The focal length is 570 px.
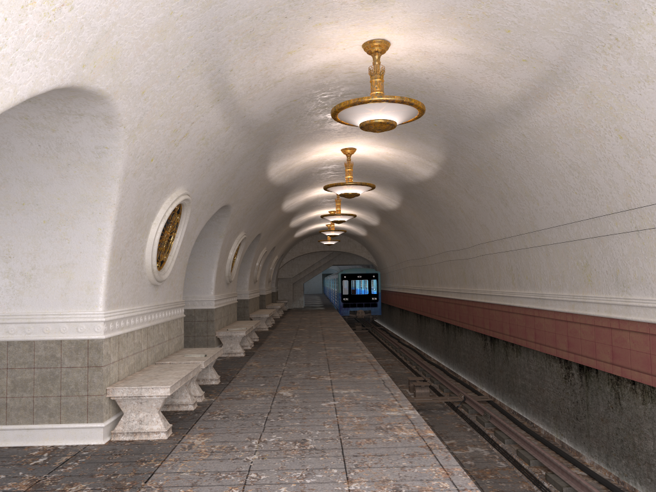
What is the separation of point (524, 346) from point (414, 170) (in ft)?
13.3

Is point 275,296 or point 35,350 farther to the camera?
point 275,296

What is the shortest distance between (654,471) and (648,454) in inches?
7.2

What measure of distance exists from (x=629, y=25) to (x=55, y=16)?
4.09 meters

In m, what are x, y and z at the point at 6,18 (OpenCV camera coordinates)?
(-1.60, -1.13, 2.82)

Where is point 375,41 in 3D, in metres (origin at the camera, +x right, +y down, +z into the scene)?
(0.50, -2.15, 5.98)

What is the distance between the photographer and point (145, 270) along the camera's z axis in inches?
260

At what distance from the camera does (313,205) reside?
59.5 feet

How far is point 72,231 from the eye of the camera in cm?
533

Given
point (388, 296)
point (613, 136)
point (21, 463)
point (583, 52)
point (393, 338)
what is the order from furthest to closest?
point (388, 296), point (393, 338), point (613, 136), point (583, 52), point (21, 463)

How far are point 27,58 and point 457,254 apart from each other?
1151 centimetres

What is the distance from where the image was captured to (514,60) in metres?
5.80

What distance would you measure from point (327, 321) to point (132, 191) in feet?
51.2

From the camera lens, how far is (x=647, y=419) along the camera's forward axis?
6.32 m

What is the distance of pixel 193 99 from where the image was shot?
546 cm

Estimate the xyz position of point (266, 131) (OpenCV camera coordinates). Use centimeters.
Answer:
(-87, -163, 810)

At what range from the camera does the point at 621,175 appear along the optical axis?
19.6 ft

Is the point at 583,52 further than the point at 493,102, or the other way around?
the point at 493,102

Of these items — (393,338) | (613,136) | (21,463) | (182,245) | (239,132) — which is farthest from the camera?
(393,338)

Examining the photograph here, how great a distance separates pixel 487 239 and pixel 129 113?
8.00 metres

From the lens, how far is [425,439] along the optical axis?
526cm

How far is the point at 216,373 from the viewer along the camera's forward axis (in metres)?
8.48

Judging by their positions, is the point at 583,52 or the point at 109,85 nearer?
the point at 109,85
